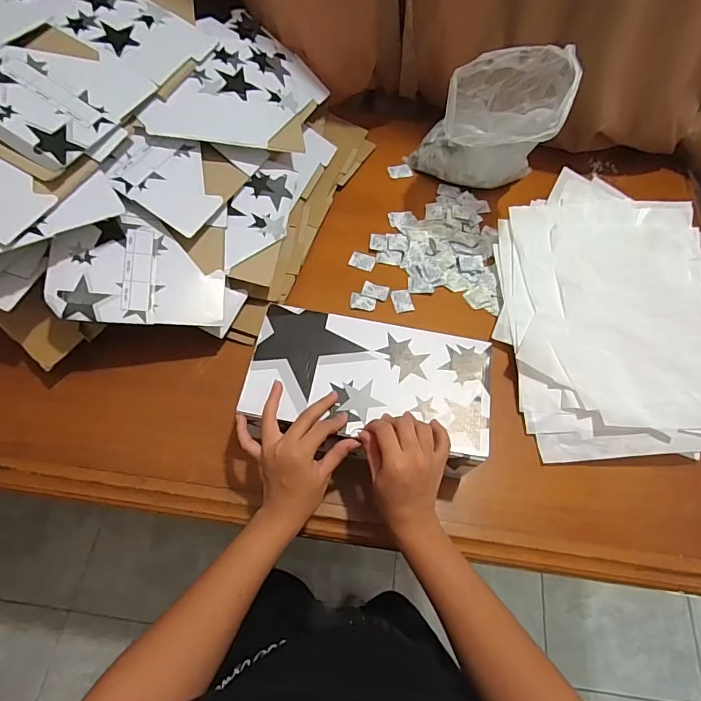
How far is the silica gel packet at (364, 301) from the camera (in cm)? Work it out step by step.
Edges: (349, 300), (376, 304)
Physical size ≈ 4.0 cm
Size in pixels = √((376 − 349)² + (304 − 300)²) = 27 px
Focal length ≈ 440 px
Distance = focal length × physical size / size in pixels = 440 × 4.0 / 27 = 65.2 cm
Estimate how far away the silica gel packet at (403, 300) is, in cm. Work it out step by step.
Edges: (398, 290), (405, 312)
Physical size ≈ 3.6 cm
Size in pixels = √((405 − 398)² + (312 − 290)²) = 23 px
Distance = focal length × physical size / size in pixels = 440 × 3.6 / 23 = 68.9 cm
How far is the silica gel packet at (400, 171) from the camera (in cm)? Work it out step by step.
Edges: (388, 174), (412, 170)
Physical size ≈ 4.4 cm
Size in pixels = √((412 − 388)² + (174 − 170)²) = 24 px
Distance = focal length × physical size / size in pixels = 440 × 4.4 / 24 = 80.7 cm
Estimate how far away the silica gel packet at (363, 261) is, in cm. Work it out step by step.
Edges: (350, 257), (374, 265)
Physical size ≈ 4.1 cm
Size in pixels = √((374 − 350)² + (265 − 257)²) = 25 px
Distance = focal length × physical size / size in pixels = 440 × 4.1 / 25 = 72.2 cm
